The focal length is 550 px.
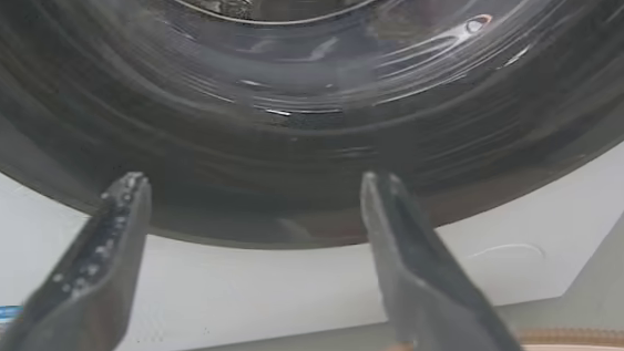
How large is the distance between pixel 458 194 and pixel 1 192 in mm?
313

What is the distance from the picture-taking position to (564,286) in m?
0.628

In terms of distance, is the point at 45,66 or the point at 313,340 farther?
the point at 313,340

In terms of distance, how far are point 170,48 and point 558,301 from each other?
55.7 cm

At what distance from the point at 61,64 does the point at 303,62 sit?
0.494ft

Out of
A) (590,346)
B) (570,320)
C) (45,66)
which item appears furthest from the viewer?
(570,320)

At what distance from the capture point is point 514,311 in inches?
25.26

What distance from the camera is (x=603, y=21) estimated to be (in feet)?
1.053

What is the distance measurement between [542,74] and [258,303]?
322 millimetres

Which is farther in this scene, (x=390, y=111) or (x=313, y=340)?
(x=313, y=340)

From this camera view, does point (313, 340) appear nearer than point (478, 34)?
No

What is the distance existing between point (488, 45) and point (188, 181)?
20.4 cm

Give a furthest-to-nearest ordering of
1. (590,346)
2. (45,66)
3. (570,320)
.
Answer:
(570,320) > (590,346) > (45,66)

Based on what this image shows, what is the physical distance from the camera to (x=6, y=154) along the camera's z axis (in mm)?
290

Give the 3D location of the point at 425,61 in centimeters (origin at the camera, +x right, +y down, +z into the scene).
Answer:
(7.3, -7.4, 35.2)

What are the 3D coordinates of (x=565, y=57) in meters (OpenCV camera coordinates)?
(0.153, -0.072, 0.333)

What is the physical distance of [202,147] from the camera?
0.330 meters

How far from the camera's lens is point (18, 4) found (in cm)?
25.1

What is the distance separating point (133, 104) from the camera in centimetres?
30.3

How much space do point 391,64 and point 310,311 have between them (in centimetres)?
29.2

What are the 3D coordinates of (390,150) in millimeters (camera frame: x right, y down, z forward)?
(51, -17, 359)

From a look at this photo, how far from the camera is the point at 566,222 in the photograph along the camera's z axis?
1.744 ft

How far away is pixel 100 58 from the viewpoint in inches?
11.29
